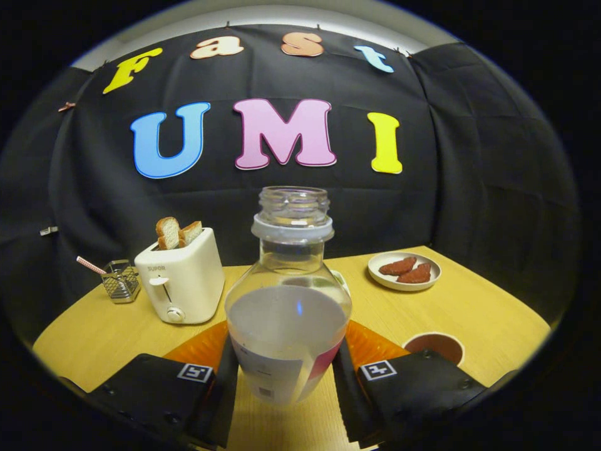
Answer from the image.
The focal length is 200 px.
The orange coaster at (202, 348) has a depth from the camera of 8.3 cm.
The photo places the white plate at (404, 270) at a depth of 48.6 cm.
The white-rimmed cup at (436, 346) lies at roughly 16.3 cm from the camera.
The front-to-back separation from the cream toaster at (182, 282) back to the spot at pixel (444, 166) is 56.9 cm.
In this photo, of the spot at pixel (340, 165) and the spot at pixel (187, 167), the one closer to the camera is the spot at pixel (187, 167).
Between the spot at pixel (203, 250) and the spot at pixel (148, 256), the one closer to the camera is the spot at pixel (148, 256).
